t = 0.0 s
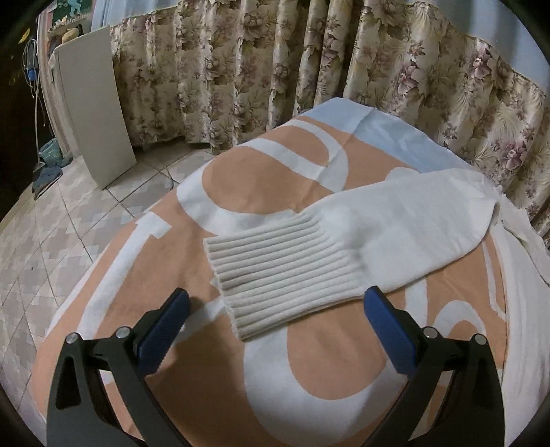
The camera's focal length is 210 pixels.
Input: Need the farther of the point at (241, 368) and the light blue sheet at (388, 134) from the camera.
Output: The farther one is the light blue sheet at (388, 134).
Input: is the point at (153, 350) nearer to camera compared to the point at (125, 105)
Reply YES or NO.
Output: YES.
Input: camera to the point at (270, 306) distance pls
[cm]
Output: Depth: 10.9 centimeters.
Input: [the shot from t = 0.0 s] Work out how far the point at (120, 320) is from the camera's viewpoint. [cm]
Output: Maybe 8.9 centimeters.
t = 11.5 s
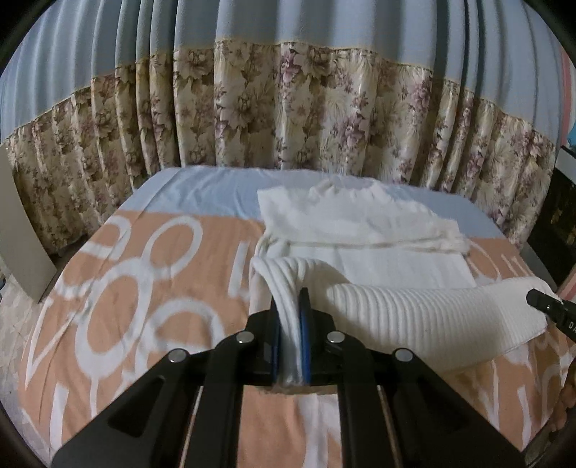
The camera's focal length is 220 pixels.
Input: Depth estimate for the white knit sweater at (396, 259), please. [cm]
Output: The depth is 32.2 centimeters.
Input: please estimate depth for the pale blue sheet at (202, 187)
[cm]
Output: I'd say 47.3 centimeters.
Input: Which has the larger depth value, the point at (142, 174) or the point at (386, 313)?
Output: The point at (142, 174) lies farther out.
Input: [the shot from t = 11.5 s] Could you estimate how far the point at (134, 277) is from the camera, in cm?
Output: Looks like 25.9 centimeters.
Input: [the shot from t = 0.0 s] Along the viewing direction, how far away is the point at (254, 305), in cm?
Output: I'd say 10.8 centimeters.
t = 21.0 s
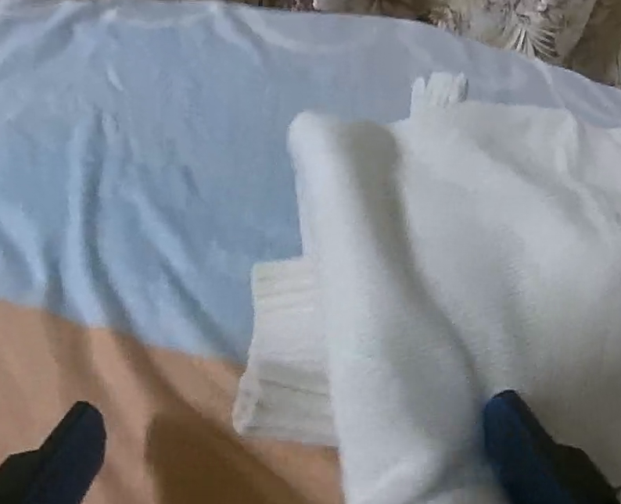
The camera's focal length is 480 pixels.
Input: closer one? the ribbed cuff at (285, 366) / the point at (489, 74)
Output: Going with the ribbed cuff at (285, 366).
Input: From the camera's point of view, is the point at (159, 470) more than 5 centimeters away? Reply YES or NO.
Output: YES.
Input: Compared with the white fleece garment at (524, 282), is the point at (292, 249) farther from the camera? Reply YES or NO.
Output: YES.
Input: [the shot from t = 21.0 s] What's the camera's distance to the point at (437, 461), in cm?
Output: Roughly 8.8 centimeters from the viewpoint.
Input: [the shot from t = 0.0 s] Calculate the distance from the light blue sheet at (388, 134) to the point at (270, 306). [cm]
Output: The distance is about 34.1 centimeters.
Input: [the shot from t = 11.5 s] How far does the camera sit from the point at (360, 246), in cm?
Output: It's 34.4 centimeters away.
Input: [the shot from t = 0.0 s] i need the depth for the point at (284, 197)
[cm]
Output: Looks like 16.8 centimeters.
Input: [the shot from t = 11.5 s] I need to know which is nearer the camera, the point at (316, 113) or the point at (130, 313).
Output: The point at (130, 313).
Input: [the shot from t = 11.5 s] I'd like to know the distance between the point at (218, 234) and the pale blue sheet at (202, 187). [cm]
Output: ~18.3 centimeters
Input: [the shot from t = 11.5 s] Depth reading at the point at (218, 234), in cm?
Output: That's 35.0 centimeters.
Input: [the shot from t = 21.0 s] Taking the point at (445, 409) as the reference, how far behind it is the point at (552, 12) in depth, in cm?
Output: About 27.9 centimeters.
